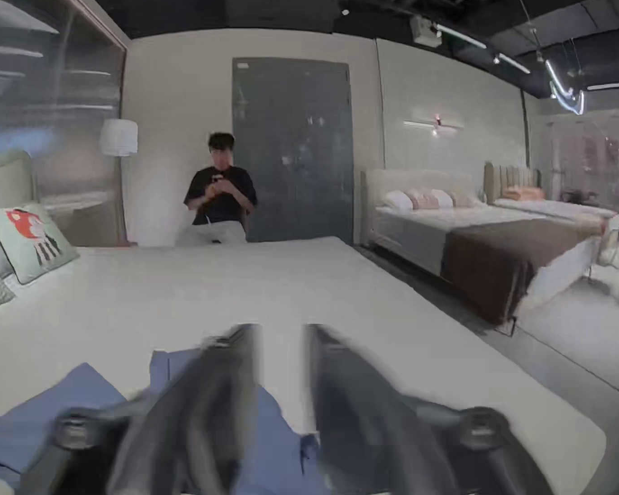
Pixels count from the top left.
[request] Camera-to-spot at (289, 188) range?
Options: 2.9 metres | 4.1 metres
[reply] 2.9 metres
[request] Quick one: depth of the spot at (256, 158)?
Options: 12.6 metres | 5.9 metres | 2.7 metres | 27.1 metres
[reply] 2.7 metres
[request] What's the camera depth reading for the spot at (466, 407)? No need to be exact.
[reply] 0.3 metres
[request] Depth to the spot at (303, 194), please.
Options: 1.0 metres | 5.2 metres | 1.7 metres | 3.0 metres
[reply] 3.0 metres
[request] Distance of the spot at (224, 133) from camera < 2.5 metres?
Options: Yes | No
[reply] Yes
